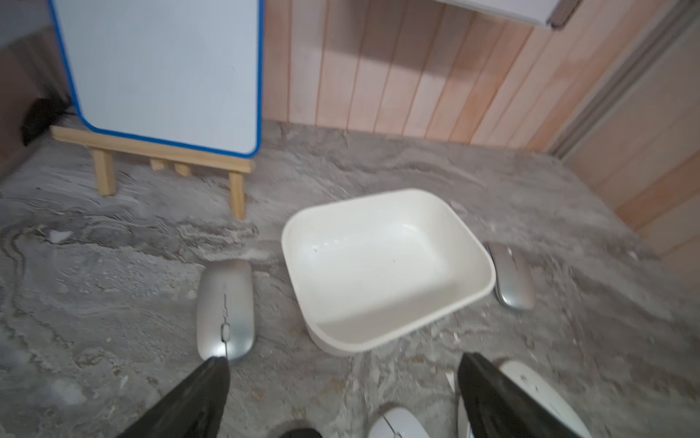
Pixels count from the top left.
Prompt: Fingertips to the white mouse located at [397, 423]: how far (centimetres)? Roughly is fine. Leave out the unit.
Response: 20

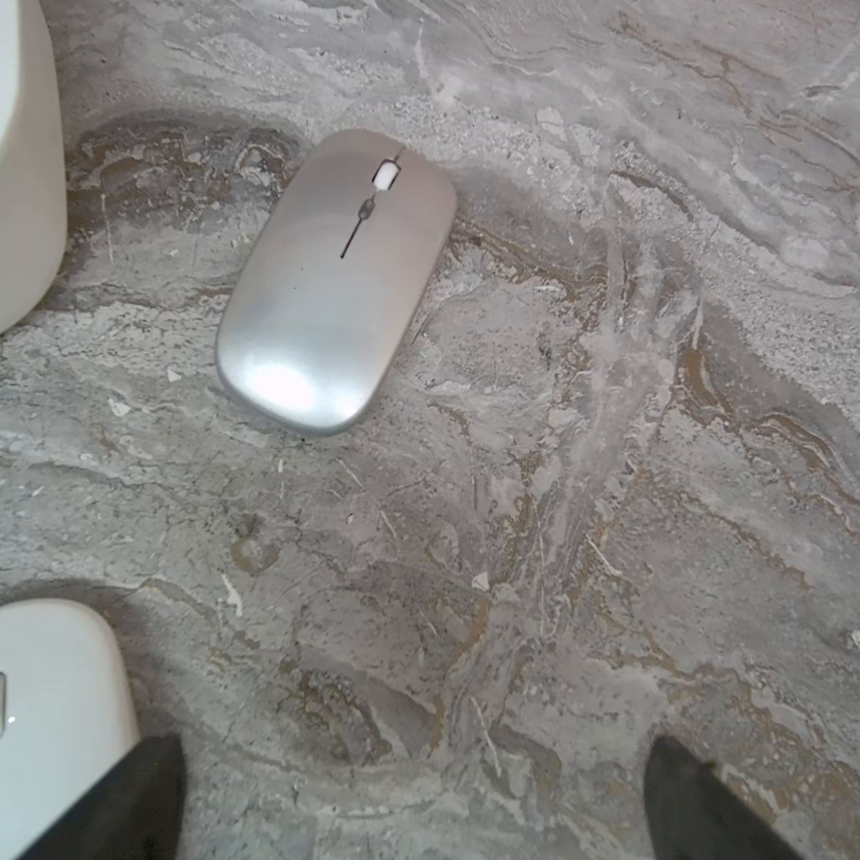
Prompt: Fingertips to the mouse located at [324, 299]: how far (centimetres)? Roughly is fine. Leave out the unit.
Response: 13

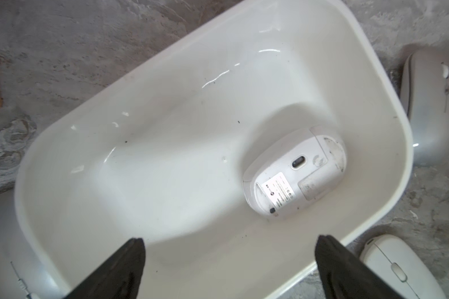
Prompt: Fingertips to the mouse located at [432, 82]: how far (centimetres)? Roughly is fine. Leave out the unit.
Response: 23

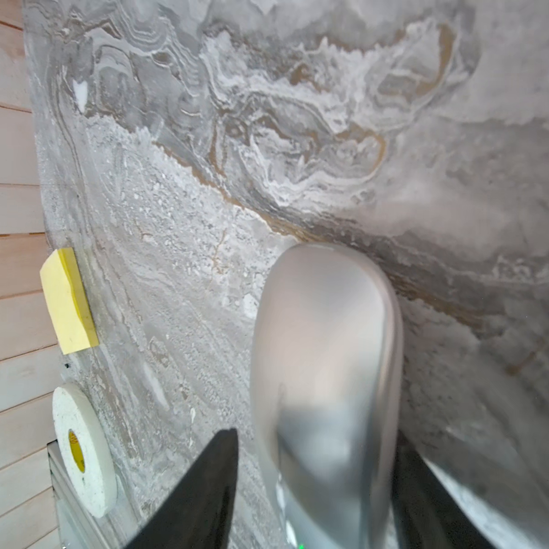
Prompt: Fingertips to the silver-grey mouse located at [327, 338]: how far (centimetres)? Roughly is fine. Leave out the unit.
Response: 4

